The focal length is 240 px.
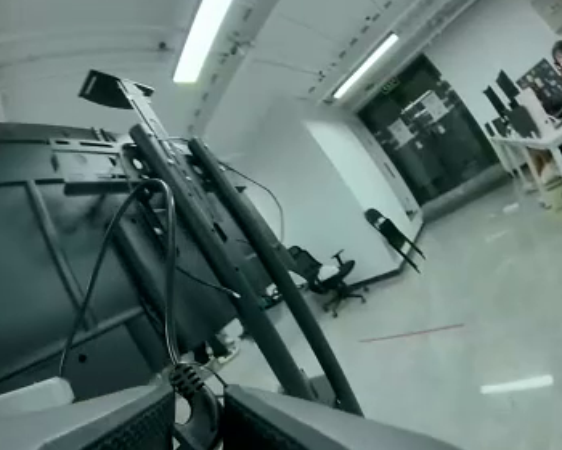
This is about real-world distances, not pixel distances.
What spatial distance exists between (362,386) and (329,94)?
3898 mm

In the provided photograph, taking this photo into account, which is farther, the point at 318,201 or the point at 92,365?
the point at 318,201

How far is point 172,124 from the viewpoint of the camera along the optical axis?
247.4 cm

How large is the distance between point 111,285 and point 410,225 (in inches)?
179.18

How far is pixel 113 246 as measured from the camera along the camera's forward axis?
0.391 m

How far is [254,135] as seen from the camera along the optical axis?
369.4cm

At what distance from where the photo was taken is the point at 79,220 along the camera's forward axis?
1.171ft

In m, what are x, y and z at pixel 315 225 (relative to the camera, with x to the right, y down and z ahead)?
(0.496, 0.008, 3.615)

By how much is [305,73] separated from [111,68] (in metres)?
2.558

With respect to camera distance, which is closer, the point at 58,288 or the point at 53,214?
the point at 58,288

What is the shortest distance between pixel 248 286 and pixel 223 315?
0.091 meters

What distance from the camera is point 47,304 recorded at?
23.0 centimetres

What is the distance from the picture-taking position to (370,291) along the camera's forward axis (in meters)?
3.184

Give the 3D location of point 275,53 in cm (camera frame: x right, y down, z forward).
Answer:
(4.1, -190.2, 255.0)

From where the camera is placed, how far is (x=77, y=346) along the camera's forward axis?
233 mm

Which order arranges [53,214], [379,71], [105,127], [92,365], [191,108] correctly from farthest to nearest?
[379,71]
[191,108]
[105,127]
[53,214]
[92,365]

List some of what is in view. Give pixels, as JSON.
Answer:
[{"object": "stand", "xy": [249, 254]}]

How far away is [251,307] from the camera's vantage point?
1.485 ft
